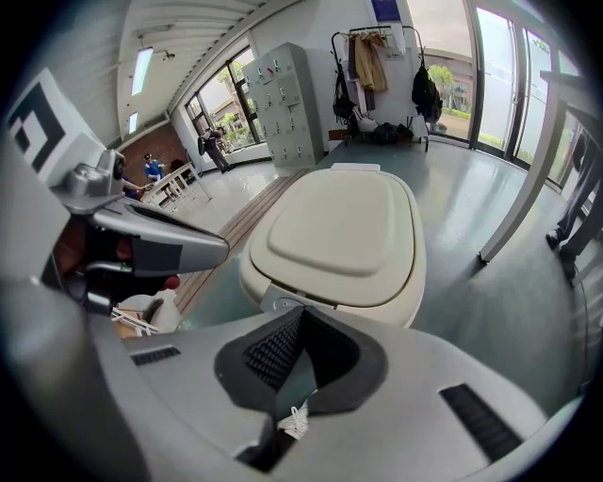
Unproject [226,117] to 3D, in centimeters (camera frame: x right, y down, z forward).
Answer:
(-197.0, -306.1, 271.0)

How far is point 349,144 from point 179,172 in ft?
8.18

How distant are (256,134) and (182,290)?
11.322 feet

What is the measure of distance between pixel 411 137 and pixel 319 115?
4.484 feet

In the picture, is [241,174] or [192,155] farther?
[192,155]

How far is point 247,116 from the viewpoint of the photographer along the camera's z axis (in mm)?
2502

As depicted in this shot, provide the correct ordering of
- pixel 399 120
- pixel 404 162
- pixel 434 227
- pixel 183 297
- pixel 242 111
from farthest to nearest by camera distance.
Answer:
1. pixel 242 111
2. pixel 399 120
3. pixel 404 162
4. pixel 183 297
5. pixel 434 227

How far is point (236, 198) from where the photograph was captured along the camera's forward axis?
1.94 meters

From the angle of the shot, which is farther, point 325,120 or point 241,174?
point 241,174

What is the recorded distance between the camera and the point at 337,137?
6.355ft

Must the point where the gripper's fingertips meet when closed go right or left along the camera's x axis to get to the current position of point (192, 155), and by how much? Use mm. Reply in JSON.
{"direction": "left", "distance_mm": 4169}

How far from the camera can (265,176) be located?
2267 mm

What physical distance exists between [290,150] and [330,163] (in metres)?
1.16

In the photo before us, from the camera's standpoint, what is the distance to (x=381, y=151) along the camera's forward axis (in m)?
1.32

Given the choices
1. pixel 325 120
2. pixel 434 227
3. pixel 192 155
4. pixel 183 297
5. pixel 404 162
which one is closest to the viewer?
pixel 434 227

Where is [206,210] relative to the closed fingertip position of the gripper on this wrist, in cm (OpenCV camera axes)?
(-153.8, -47.8, 188.0)

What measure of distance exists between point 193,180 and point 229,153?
2.20 m

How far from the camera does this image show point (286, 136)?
1.94 m

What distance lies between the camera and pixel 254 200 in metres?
1.53

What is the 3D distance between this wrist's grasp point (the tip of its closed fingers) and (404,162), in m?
1.54

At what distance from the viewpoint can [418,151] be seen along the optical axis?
3.976 feet

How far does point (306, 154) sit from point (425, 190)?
5.896 feet

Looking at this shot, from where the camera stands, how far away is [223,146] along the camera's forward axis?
3.12 meters

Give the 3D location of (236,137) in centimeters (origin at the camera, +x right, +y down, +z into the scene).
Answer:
(-180.4, -264.1, 311.6)

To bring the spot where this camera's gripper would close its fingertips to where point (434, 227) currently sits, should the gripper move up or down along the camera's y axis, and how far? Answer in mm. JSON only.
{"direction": "up", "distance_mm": 102}

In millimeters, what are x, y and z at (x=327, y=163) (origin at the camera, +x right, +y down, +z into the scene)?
(235, -740, 1321)
